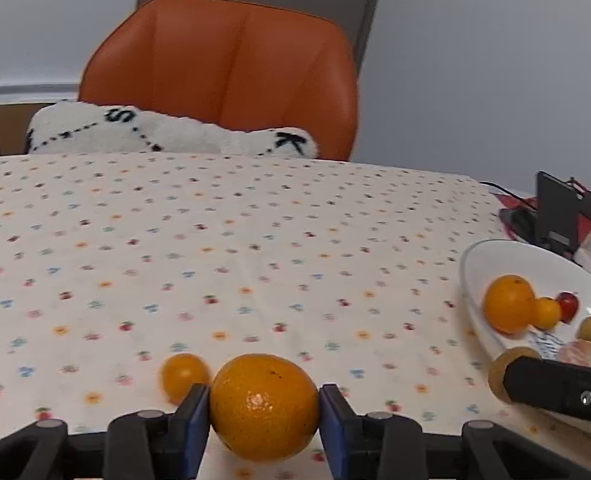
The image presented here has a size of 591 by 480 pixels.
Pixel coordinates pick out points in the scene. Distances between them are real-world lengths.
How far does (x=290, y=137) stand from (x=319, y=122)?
0.184 feet

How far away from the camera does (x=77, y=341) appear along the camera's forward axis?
21.9 cm

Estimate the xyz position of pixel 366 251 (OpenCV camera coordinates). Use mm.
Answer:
(56, 9, 362)

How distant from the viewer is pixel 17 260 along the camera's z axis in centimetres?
26.2

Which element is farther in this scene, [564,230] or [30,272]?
[564,230]

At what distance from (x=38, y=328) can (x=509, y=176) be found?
1157 mm

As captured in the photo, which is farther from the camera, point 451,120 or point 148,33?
point 451,120

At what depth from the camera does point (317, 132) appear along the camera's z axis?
0.714 metres

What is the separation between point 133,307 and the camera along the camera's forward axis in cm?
25.2

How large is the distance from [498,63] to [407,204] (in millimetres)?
907

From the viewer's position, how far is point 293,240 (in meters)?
0.359

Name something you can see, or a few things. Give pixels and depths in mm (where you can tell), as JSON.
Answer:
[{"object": "white cushion", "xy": [173, 132], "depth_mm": 683}, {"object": "orange chair", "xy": [228, 70], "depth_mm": 768}, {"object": "flowered tablecloth", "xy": [86, 268], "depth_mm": 272}, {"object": "small orange", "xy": [182, 375]}]

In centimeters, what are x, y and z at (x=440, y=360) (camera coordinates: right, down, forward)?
(9.2, 7.4, 27.2)

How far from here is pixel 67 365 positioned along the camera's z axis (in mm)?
204

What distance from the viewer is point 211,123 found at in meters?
0.726

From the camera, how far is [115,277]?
10.68 inches

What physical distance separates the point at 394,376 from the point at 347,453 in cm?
16.1

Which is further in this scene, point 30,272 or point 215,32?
point 215,32
